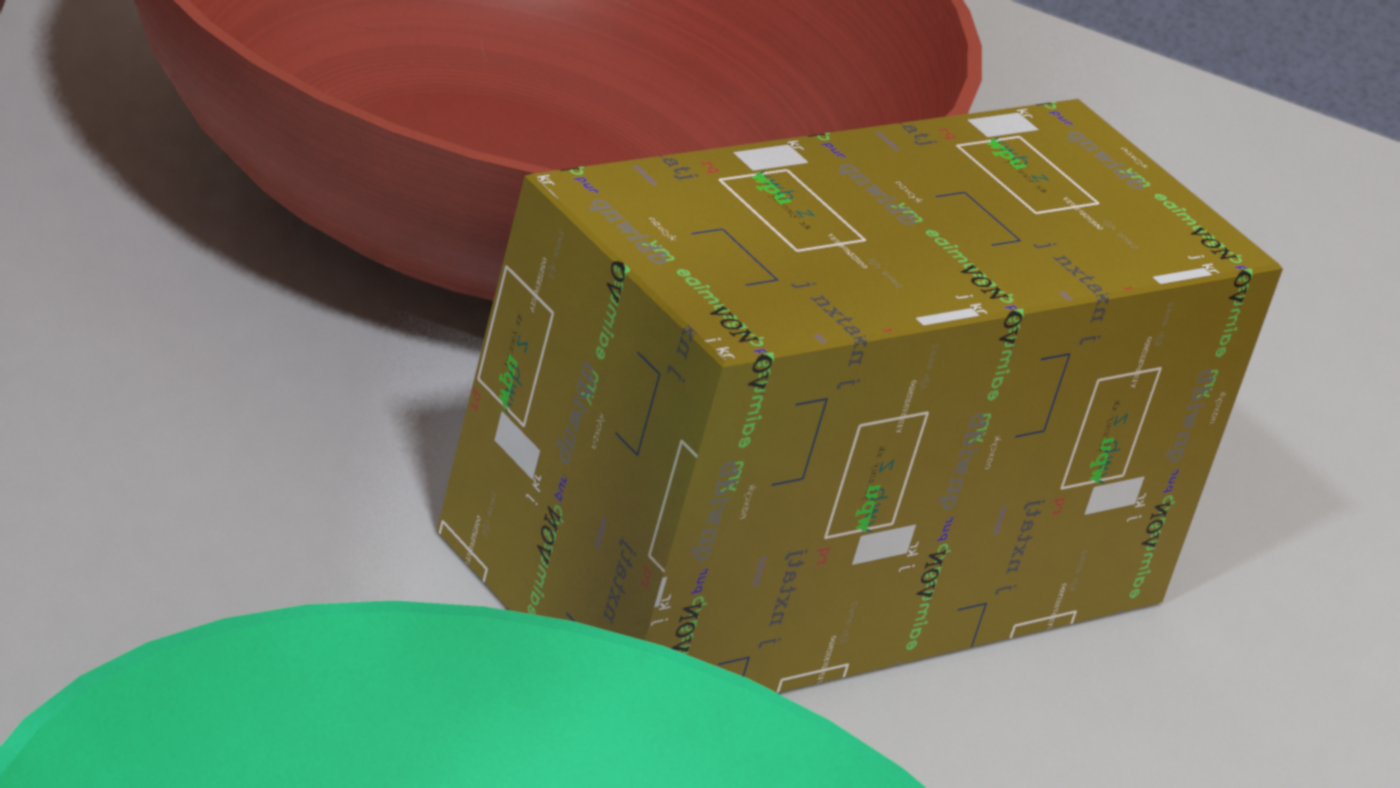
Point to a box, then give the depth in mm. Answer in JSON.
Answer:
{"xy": [854, 391], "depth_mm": 721}

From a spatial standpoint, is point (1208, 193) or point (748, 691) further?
point (1208, 193)

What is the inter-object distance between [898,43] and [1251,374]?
0.101m

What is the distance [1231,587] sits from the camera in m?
0.823

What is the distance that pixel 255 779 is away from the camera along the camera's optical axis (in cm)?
67.5

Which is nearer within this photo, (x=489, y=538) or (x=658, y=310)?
(x=658, y=310)

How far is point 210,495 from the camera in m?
0.768

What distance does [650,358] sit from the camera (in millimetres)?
713

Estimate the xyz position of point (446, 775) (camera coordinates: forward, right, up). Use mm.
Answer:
(690, -41, -61)

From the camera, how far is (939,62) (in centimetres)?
87.6

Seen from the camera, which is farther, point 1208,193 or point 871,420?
point 1208,193

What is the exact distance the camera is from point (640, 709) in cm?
69.7

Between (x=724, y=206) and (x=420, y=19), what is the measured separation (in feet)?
0.634

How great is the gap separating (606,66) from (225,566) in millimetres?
208

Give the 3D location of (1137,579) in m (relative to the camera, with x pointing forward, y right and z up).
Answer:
(0.802, 0.082, -0.035)

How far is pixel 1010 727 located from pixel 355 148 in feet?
0.523

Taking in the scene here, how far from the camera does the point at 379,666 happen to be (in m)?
0.690

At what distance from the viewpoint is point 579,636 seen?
0.698 meters
